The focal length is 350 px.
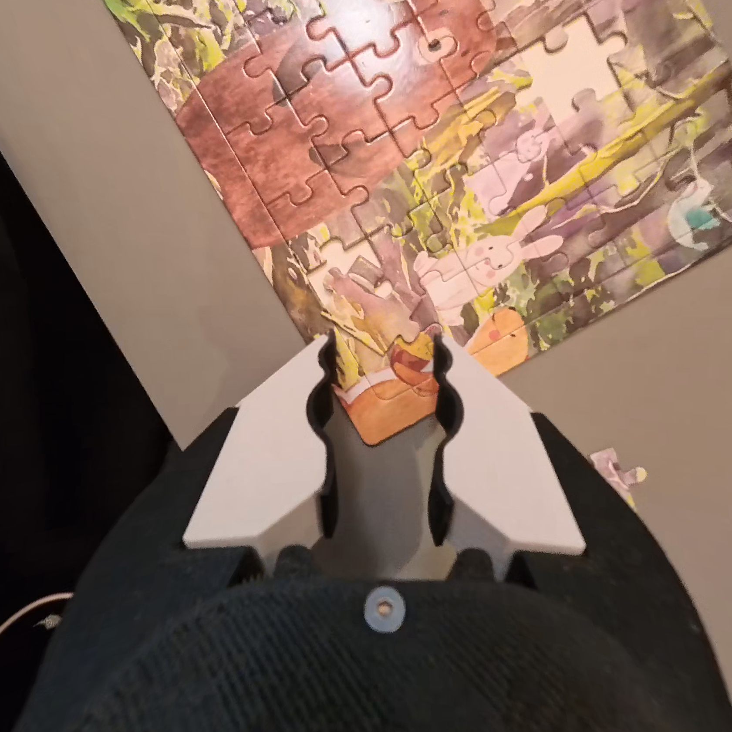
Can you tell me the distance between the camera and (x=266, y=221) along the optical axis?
15.9cm

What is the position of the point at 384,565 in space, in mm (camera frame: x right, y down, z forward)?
(10, 96, 168)

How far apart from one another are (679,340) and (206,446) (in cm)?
19.4

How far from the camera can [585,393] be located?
0.15 meters

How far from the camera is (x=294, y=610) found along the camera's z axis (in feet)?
0.17

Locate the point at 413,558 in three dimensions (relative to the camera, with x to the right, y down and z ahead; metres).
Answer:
(0.024, 0.092, 0.167)

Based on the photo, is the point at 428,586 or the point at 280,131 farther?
the point at 280,131

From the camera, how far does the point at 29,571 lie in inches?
6.64

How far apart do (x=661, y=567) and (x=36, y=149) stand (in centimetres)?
25.6

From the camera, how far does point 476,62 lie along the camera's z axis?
0.15 metres

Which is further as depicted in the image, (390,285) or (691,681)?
(390,285)

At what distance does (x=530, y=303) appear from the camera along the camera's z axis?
0.505 feet

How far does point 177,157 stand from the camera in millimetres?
160

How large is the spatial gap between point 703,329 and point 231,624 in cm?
20.5

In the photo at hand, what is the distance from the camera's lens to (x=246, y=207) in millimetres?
159

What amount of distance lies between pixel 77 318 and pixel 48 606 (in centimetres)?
13.6

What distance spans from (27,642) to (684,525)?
30.8 centimetres

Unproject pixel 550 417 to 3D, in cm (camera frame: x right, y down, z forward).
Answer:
(8.6, 2.4, 15.7)

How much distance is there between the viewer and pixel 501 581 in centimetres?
6.5

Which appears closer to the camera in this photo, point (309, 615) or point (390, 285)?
point (309, 615)

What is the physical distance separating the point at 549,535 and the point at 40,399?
0.20 metres
